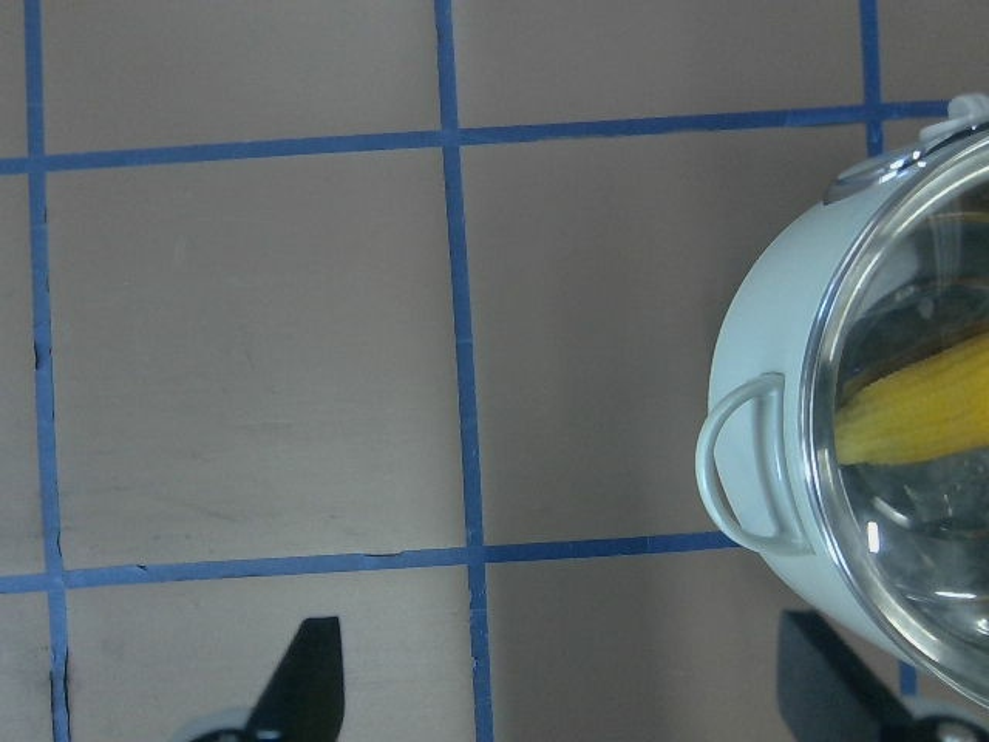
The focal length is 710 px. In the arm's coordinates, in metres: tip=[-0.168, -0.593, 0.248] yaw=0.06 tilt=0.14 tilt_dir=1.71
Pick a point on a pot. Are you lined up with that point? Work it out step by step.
Pot: pixel (850, 297)
Going straight down, the gripper lands at: (526, 489)
Gap right in the picture ~ 0.121 m
Gap up in the picture ~ 0.089 m
Picture right, in the arm's axes = (cos(yaw), sin(yaw)) = (cos(0.06), sin(0.06)) = (0.998, 0.060)
Picture up, in the arm's axes = (-sin(yaw), cos(yaw)) = (-0.060, 0.998)
Move = gap right * picture right + gap up * picture up = 0.121 * (0.998, 0.060) + 0.089 * (-0.060, 0.998) = (0.115, 0.096) m
New position = tip + move = (-0.168, -0.593) + (0.115, 0.096) = (-0.053, -0.497) m
Length of the move = sqrt(0.115**2 + 0.096**2) = 0.150 m
Lined up (within 0.02 m)? 0.150 >= 0.02, so no
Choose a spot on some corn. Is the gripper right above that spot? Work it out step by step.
Corn: pixel (924, 413)
Going straight down, the gripper lands at: (526, 489)
Gap right in the picture ~ 0.176 m
Gap up in the picture ~ 0.044 m
Picture right, in the arm's axes = (cos(yaw), sin(yaw)) = (cos(0.06), sin(0.06)) = (0.998, 0.060)
Picture up, in the arm's axes = (-sin(yaw), cos(yaw)) = (-0.060, 0.998)
Move = gap right * picture right + gap up * picture up = 0.176 * (0.998, 0.060) + 0.044 * (-0.060, 0.998) = (0.173, 0.054) m
New position = tip + move = (-0.168, -0.593) + (0.173, 0.054) = (0.005, -0.539) m
Length of the move = sqrt(0.173**2 + 0.054**2) = 0.181 m
Lined up (within 0.02 m)? 0.181 >= 0.02, so no
